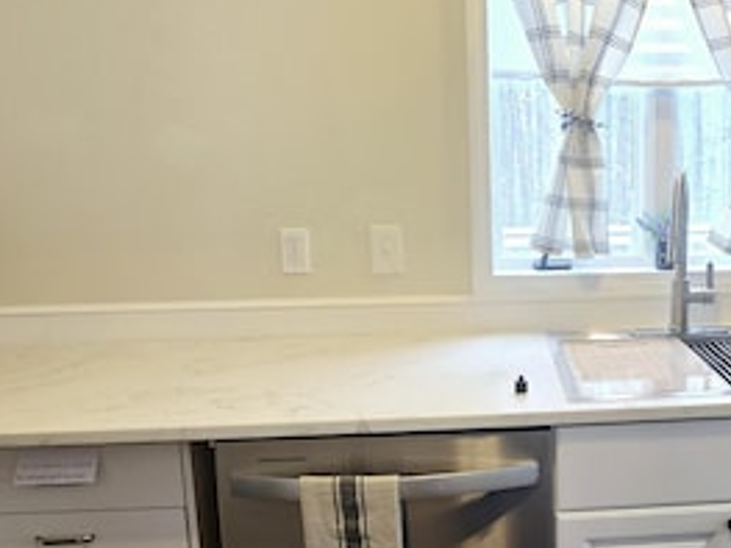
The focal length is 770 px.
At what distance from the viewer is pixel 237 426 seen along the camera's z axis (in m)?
1.45

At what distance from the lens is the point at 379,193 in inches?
80.6

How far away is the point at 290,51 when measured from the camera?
203 centimetres

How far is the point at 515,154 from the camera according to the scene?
2.04 m

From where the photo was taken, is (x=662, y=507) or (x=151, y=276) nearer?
(x=662, y=507)

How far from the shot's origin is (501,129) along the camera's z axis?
203cm

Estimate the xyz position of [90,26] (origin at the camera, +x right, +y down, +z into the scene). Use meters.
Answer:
(-0.61, -0.58, 2.09)

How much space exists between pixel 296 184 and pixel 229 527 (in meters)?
0.90

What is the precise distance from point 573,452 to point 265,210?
41.7 inches

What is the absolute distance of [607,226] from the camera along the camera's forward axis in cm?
196

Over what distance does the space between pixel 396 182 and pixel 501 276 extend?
37 cm

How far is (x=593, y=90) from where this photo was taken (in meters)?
1.90

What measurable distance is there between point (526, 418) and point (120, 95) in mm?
1319

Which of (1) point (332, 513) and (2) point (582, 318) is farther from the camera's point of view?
(2) point (582, 318)

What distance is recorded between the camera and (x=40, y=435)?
1504 millimetres

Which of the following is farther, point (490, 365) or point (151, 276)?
point (151, 276)

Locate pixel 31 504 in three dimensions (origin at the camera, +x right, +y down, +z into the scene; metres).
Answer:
(-0.59, 0.44, 1.60)

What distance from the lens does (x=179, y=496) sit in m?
1.54

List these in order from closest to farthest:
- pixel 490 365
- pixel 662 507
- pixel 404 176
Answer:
pixel 662 507 < pixel 490 365 < pixel 404 176

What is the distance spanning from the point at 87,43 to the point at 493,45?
97 centimetres

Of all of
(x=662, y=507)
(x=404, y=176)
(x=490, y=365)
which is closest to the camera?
(x=662, y=507)

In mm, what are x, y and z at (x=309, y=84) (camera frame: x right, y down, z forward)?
(-112, -464, 2035)

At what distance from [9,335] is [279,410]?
1.00 m
